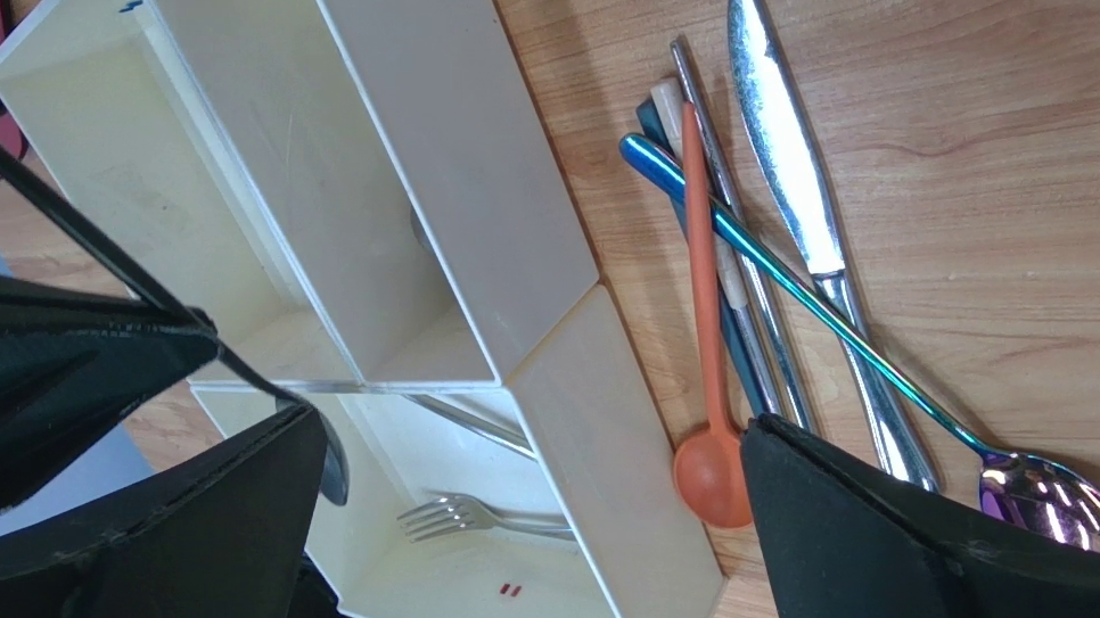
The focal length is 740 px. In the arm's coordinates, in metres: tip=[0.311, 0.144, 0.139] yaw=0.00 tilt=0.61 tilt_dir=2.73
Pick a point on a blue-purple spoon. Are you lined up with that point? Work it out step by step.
Blue-purple spoon: at (1044, 499)
Where the gripper would land if lowered straight down: (745, 185)
Offset right in the picture: about 0.110 m
Offset up in the picture: about -0.070 m
Picture right, in the arm's axes = (cos(yaw), sin(yaw)) = (cos(0.00), sin(0.00)) = (1.000, 0.000)
Picture up, in the arm's axes = (-sin(yaw), cos(yaw)) = (0.000, 1.000)
Move = offset right * picture right + offset up * picture up = 0.110 * (1.000, 0.000) + (-0.070) * (0.000, 1.000) = (0.110, -0.070) m
Target = tip + move = (0.311, 0.144) + (0.110, -0.070) = (0.421, 0.074) m
Distance to move = sqrt(0.110^2 + (-0.070)^2) = 0.130 m
Lined up (within 0.02 m)? 0.130 >= 0.02, so no
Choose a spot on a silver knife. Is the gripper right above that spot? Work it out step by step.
Silver knife: at (796, 165)
Where the gripper would land if lowered straight down: (745, 185)
Offset right in the picture: about 0.015 m
Offset up in the picture: about 0.012 m
Picture right, in the arm's axes = (cos(yaw), sin(yaw)) = (cos(0.00), sin(0.00)) = (1.000, 0.000)
Picture up, in the arm's axes = (-sin(yaw), cos(yaw)) = (0.000, 1.000)
Move = offset right * picture right + offset up * picture up = 0.015 * (1.000, 0.000) + 0.012 * (0.000, 1.000) = (0.015, 0.012) m
Target = tip + move = (0.311, 0.144) + (0.015, 0.012) = (0.326, 0.156) m
Distance to move = sqrt(0.015^2 + 0.012^2) = 0.019 m
Lined up (within 0.02 m)? 0.019 < 0.02, so yes
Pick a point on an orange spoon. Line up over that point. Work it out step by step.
Orange spoon: at (705, 455)
Where the gripper would land if lowered straight down: (745, 185)
Offset right in the picture: about 0.004 m
Offset up in the picture: about -0.115 m
Picture right, in the arm's axes = (cos(yaw), sin(yaw)) = (cos(0.00), sin(0.00)) = (1.000, 0.000)
Picture up, in the arm's axes = (-sin(yaw), cos(yaw)) = (0.000, 1.000)
Move = offset right * picture right + offset up * picture up = 0.004 * (1.000, 0.000) + (-0.115) * (0.000, 1.000) = (0.004, -0.115) m
Target = tip + move = (0.311, 0.144) + (0.004, -0.115) = (0.315, 0.029) m
Distance to move = sqrt(0.004^2 + (-0.115)^2) = 0.115 m
Lined up to begin with (within 0.02 m)? 0.115 >= 0.02, so no
